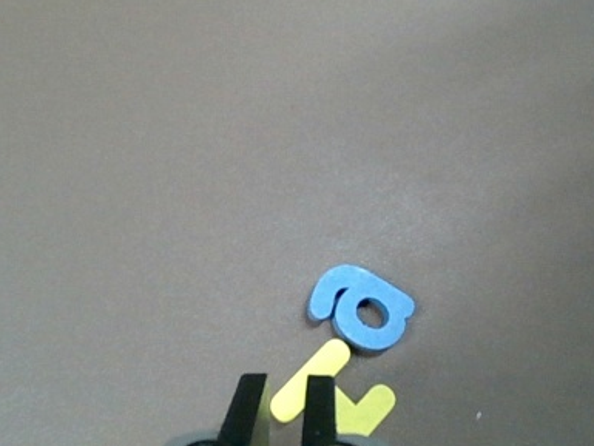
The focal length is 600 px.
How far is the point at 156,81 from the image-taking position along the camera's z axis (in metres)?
0.23

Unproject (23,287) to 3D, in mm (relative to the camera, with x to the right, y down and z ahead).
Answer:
(-89, 21, 200)

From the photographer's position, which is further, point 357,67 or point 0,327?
point 357,67

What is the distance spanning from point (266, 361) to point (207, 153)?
78mm

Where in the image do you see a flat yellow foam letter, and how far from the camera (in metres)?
(290, 402), 0.193 metres

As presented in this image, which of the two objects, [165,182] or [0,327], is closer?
[0,327]

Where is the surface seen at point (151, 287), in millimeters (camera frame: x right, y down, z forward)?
(-49, 22, 204)

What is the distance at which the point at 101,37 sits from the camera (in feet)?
0.77

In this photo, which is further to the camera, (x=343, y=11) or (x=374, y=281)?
(x=343, y=11)

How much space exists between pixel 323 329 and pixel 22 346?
0.10 m

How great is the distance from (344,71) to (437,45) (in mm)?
43

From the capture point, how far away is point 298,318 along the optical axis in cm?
20.5

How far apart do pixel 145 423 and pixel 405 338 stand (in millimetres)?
89

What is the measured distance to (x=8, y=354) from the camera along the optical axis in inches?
7.61

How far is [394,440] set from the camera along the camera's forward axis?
19.5 centimetres

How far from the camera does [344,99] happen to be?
0.23m

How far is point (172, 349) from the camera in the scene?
0.650ft

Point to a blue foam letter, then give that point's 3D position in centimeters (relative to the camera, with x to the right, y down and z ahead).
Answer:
(360, 307), at (2.2, 2.9, 20.7)

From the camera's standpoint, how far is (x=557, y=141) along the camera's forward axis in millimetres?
238
